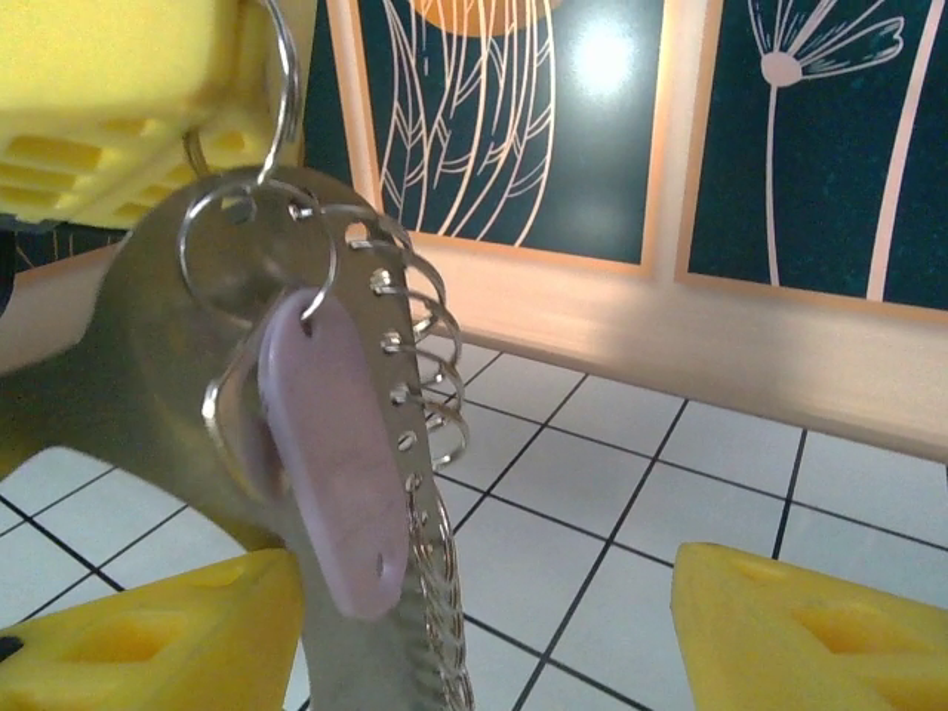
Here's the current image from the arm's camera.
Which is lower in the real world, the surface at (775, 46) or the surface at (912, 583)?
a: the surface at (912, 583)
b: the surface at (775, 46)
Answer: a
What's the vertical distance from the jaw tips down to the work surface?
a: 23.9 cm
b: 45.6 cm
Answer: a
